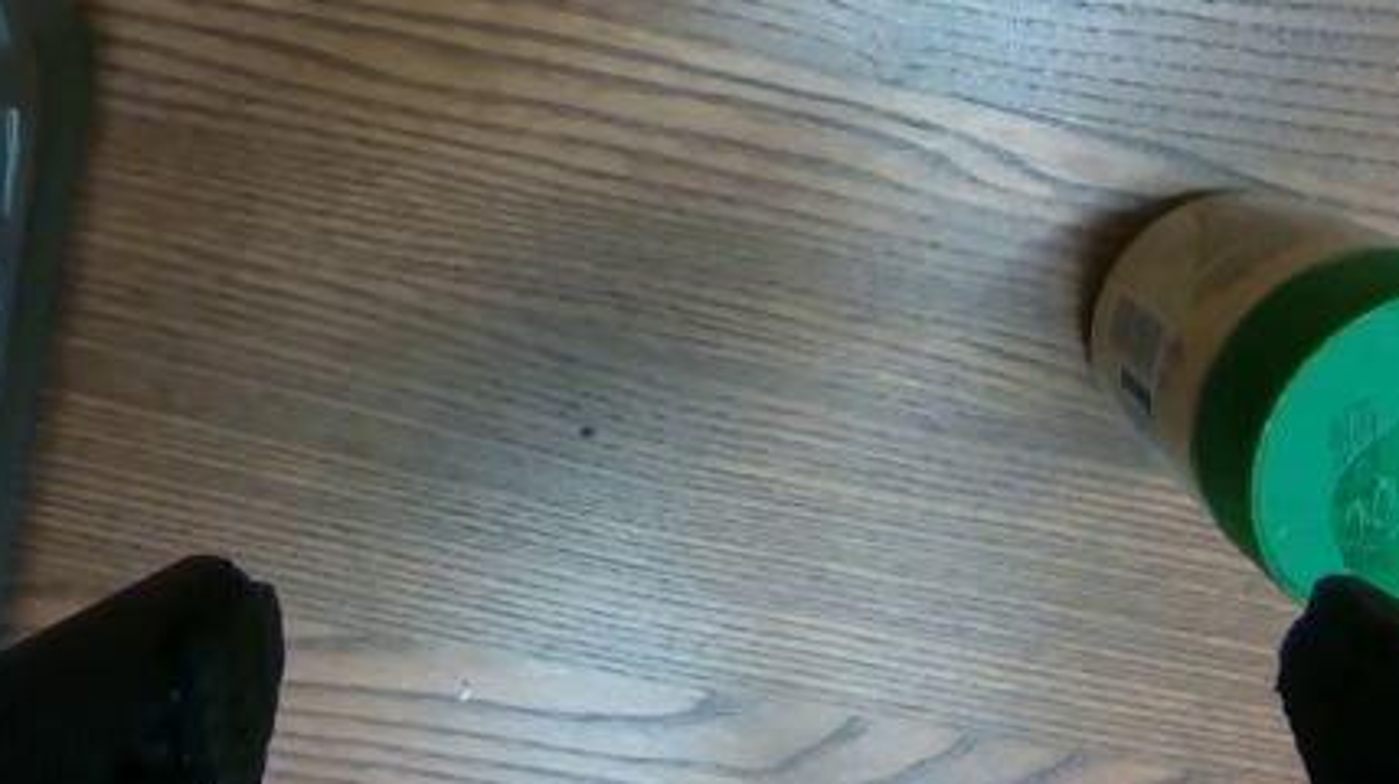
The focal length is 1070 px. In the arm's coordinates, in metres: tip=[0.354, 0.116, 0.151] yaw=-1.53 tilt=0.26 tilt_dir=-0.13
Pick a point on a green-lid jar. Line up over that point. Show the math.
Green-lid jar: pixel (1374, 396)
Going straight down, the gripper lands at: (738, 255)
Gap right in the picture ≈ 0.105 m
Gap up in the picture ≈ -0.006 m
Picture right, in the arm's axes = (cos(yaw), sin(yaw)) = (cos(-1.53), sin(-1.53)) = (0.041, -0.999)
Picture up, in the arm's axes = (-sin(yaw), cos(yaw)) = (0.999, 0.041)
Move = gap right × picture right + gap up × picture up = 0.105 × (0.041, -0.999) + (-0.006) × (0.999, 0.041) = (-0.002, -0.105) m
Goal = tip + move = (0.354, 0.116) + (-0.002, -0.105) = (0.352, 0.011) m
Distance to move = √((-0.002)² + (-0.105)²) = 0.105 m
Lined up before the move (within 0.02 m)? 0.105 ≥ 0.02, so no
